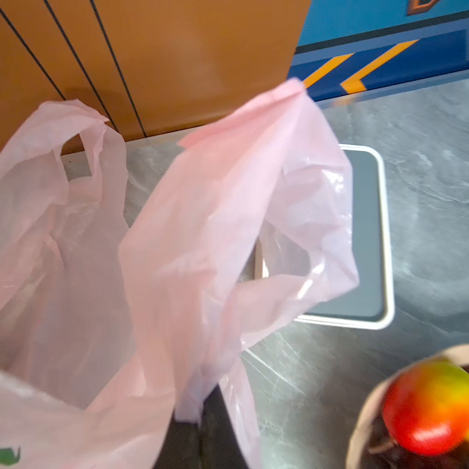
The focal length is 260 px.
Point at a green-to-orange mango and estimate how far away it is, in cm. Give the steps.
Pixel: (432, 401)
Opposite edges: (404, 447), (457, 366)
Size in the image = sqrt((457 - 404)^2 + (447 - 366)^2) = 97 px
Real size: about 7.8 cm
Depth = focal length * real size / size in the image = 260 * 7.8 / 97 = 20.9 cm
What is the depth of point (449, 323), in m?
0.304
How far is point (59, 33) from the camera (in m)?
0.239
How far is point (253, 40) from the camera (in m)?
0.292
